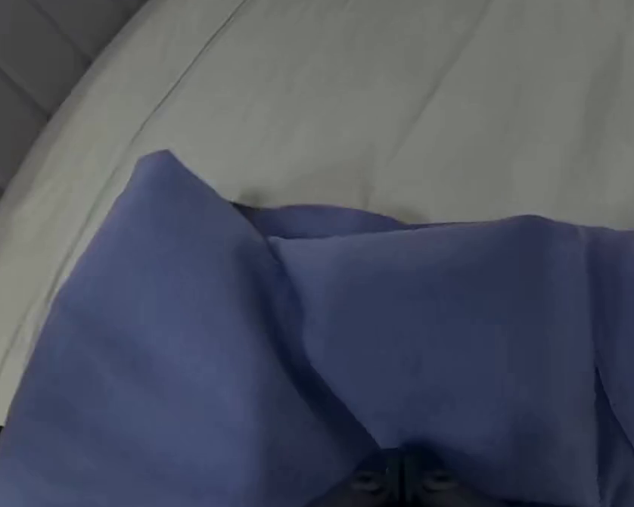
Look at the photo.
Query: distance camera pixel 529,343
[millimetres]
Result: 92 millimetres.
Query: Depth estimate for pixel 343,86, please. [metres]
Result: 0.219 metres.
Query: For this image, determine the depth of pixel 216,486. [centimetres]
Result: 12.3 centimetres.
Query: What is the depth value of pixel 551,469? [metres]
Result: 0.081 metres.
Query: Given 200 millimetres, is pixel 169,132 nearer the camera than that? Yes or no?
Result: No.
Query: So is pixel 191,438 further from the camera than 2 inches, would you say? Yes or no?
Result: Yes.
